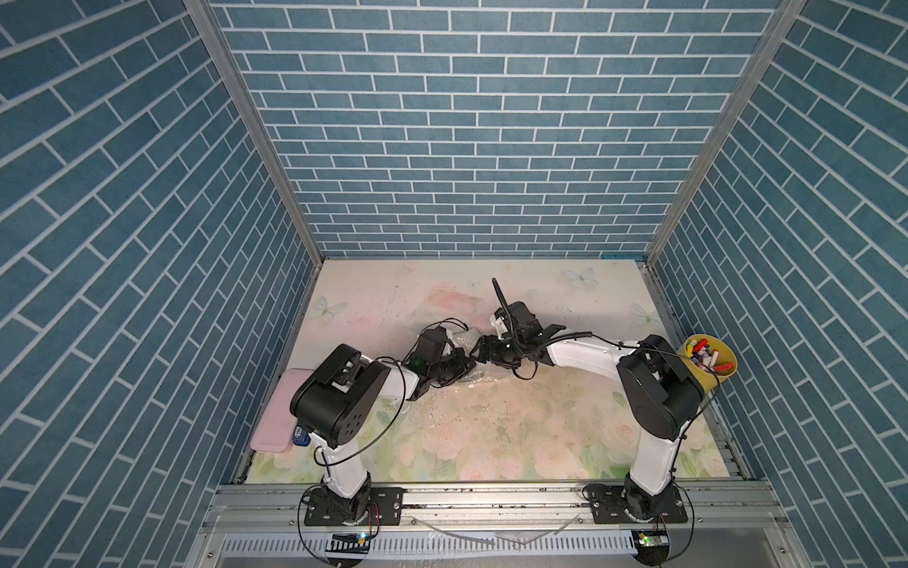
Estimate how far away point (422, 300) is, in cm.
111.6
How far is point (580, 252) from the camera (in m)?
1.261
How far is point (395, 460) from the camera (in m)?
0.815
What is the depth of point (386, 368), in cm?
53.3
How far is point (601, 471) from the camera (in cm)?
80.2
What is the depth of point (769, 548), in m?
0.716
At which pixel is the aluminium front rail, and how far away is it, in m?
(232, 506), 0.761 m
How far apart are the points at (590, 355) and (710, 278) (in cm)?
60.7
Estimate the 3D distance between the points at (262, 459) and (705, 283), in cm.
123.7
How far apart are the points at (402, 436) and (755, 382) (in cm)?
84.8
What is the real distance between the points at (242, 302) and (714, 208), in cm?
125.4
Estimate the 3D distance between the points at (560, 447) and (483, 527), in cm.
24.6
